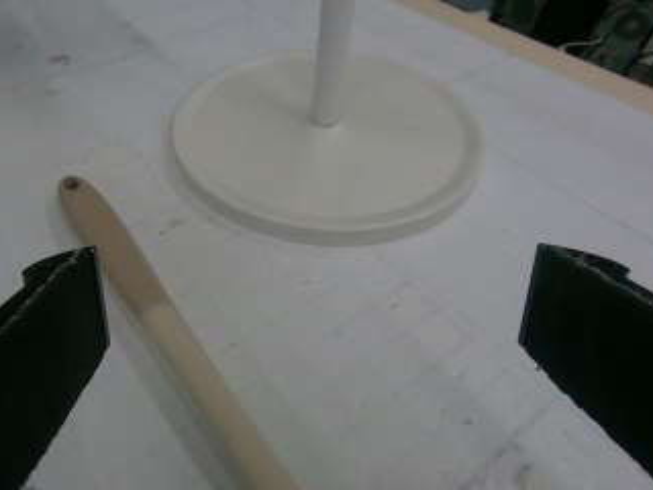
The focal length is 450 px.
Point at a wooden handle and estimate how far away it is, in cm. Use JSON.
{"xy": [94, 221], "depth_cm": 23.2}
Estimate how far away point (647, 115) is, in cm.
32.8
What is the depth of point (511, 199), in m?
0.267
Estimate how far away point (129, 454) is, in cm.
17.2
